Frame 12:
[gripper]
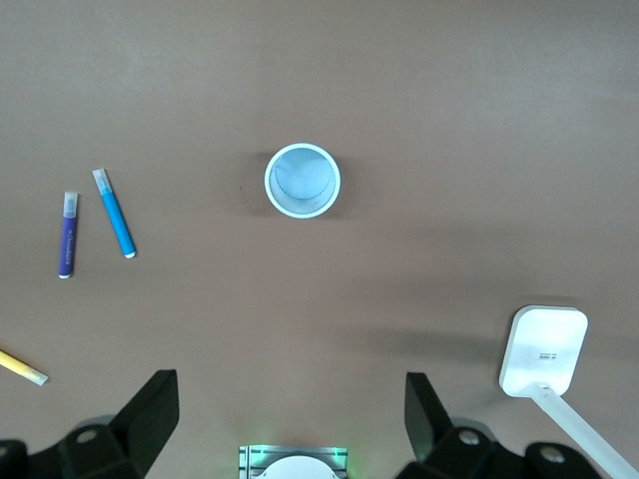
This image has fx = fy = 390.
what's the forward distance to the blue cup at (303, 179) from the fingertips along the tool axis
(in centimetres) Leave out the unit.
40.7

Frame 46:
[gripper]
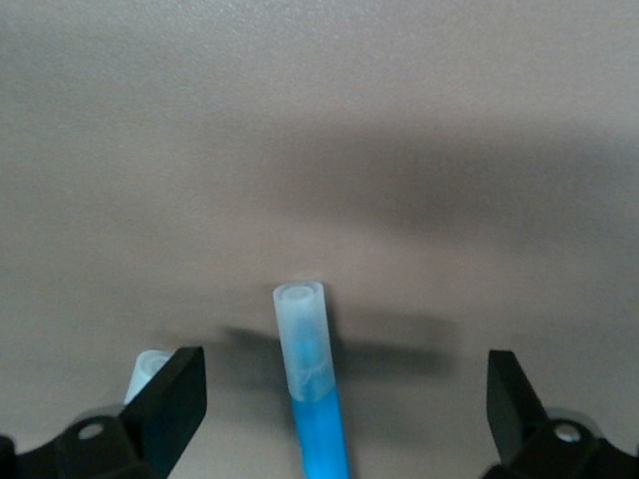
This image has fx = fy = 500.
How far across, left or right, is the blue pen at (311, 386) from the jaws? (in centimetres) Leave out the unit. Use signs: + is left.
+1.2

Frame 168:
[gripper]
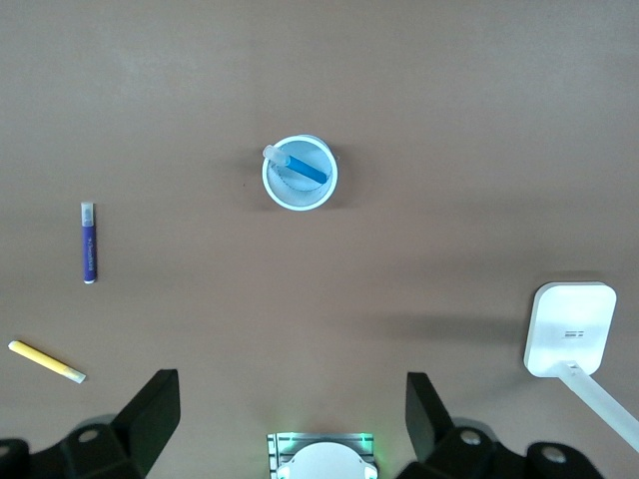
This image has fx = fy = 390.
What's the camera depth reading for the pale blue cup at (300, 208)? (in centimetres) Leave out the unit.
48.3

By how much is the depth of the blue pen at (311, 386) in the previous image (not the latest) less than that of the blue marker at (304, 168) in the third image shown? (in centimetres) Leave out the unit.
34.9

